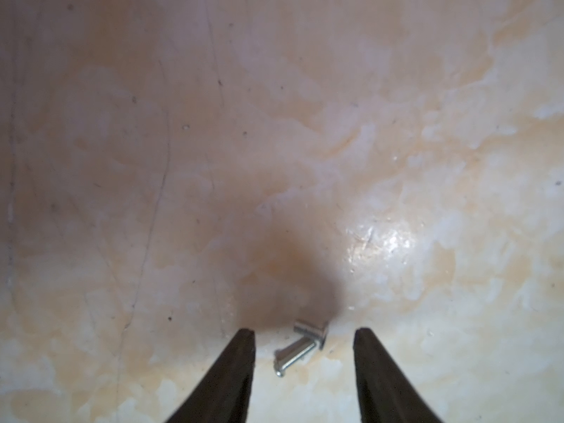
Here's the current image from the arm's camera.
Ignoring sideways offset, the screw @ (287, 356) is ahead of the fingertips along the tool axis by 1 cm.
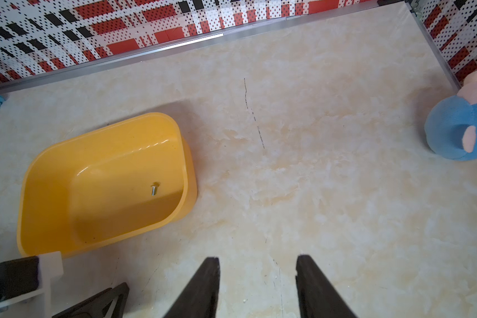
Ignoring sideways offset, the yellow box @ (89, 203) is ahead of the fingertips along the tool axis by 20 cm.
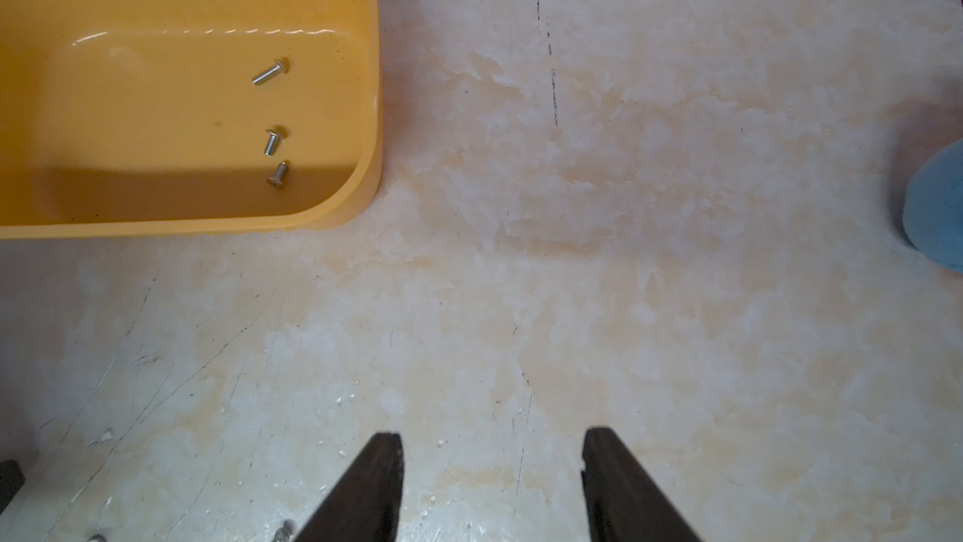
Ignoring sideways offset, the screw @ (278, 68) is ahead of the fingertips along the tool axis by 23 cm.
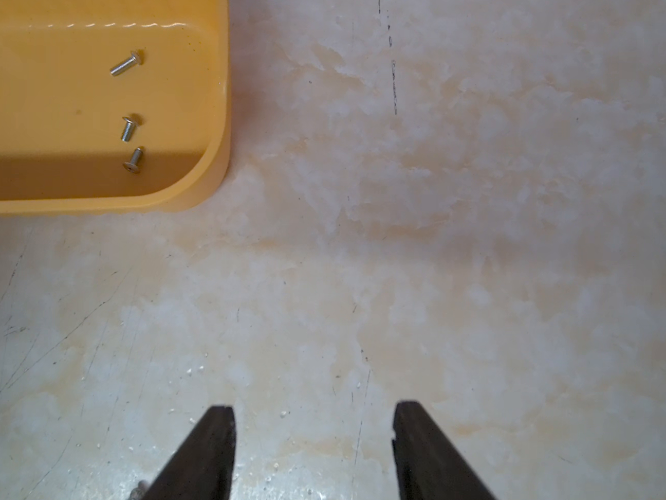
Ignoring sideways offset, the screw @ (133, 60) is ahead of the fingertips along the tool axis by 23 cm.
